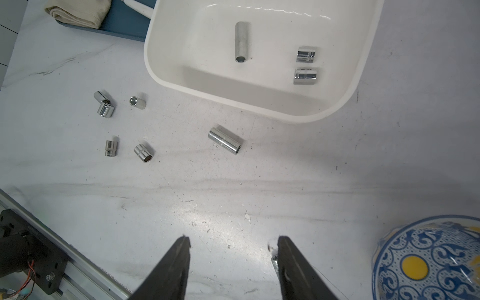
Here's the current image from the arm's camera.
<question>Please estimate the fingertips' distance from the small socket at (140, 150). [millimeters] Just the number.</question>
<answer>233</answer>
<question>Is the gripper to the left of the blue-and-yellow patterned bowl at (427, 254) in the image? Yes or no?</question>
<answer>yes</answer>
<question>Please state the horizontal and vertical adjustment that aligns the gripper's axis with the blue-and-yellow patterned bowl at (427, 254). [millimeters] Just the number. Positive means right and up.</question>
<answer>[201, -81]</answer>
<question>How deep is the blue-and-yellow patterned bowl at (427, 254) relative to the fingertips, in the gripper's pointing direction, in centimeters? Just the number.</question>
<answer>5.1</answer>
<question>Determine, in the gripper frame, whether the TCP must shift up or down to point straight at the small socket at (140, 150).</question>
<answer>down</answer>
